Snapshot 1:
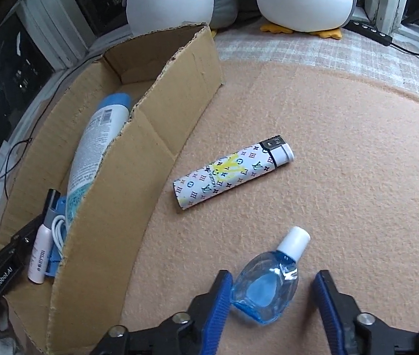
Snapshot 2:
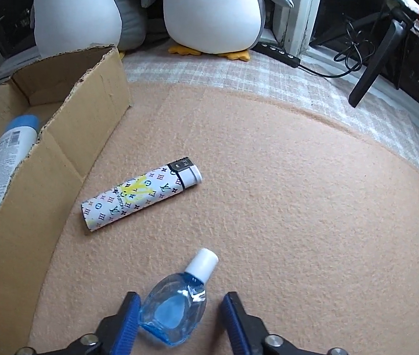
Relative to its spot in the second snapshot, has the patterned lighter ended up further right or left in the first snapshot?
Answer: right
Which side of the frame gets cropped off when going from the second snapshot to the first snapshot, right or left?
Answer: right
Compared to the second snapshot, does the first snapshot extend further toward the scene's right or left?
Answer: left
